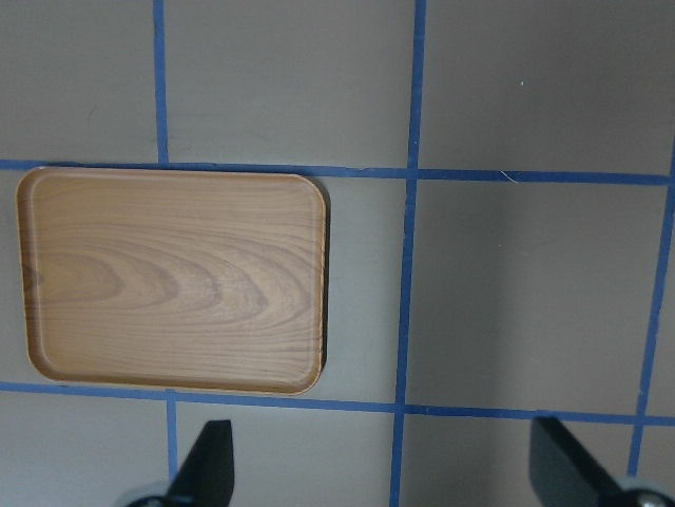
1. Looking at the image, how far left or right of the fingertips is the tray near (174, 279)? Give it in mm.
From here, 180 millimetres left.
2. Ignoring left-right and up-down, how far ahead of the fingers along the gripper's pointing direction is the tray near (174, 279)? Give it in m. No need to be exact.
0.33 metres in the pointing direction.
